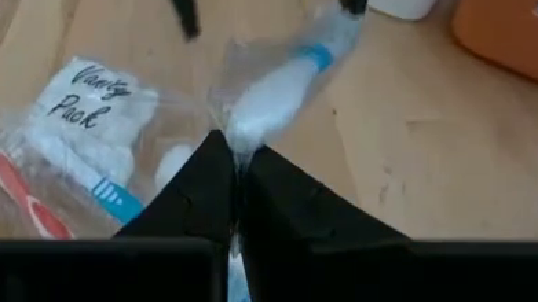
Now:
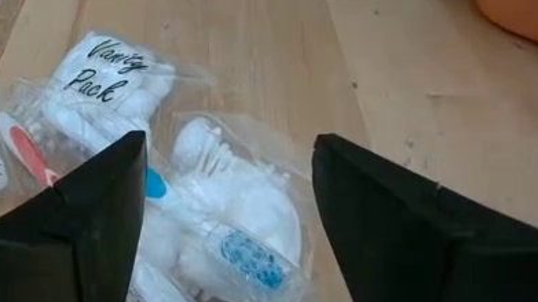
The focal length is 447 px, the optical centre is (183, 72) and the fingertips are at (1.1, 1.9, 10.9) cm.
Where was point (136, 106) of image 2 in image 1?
[119, 132]
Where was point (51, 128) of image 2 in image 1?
[34, 154]
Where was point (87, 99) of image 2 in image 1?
[70, 125]
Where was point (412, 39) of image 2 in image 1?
[390, 65]
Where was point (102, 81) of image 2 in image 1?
[85, 107]
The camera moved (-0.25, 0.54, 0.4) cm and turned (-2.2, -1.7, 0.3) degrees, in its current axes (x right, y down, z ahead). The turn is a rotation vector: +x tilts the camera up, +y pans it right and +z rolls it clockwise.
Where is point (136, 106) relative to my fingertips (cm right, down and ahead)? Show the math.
Same point in image 1: (119, 132)
Lens distortion: small
Without the rotation = (119, 132) rotated by (2.2, 1.7, -0.3) degrees = (133, 115)
Disparity in y = 115 - 106 = 9 px, too small to triangulate
Depth by eye ≈ 24.5 cm
Right of the camera = (x - centre x) · depth / focal length = (136 - 183) · 24.5 / 447 = -2.6 cm
Down from the camera = (y - centre y) · depth / focal length = (106 - 72) · 24.5 / 447 = 1.9 cm
Offset = (right, down, depth) - fingertips = (-2.6, 1.9, 24.5) - (1.1, 1.9, 10.9) = (-3.7, 0.0, 13.6) cm
Would the fingertips close on that exact spot? no
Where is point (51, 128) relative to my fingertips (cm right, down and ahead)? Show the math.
Same point in image 1: (34, 154)
Lens distortion: small
Without the rotation = (34, 154) rotated by (2.2, 1.7, -0.3) degrees = (50, 136)
Disparity in y = 136 - 128 = 8 px, too small to triangulate
Depth by eye ≈ 24.6 cm
Right of the camera = (x - centre x) · depth / focal length = (51 - 183) · 24.6 / 447 = -7.3 cm
Down from the camera = (y - centre y) · depth / focal length = (128 - 72) · 24.6 / 447 = 3.1 cm
Offset = (right, down, depth) - fingertips = (-7.3, 3.1, 24.6) - (1.1, 1.9, 10.9) = (-8.4, 1.2, 13.7) cm
Would the fingertips close on that exact spot? no
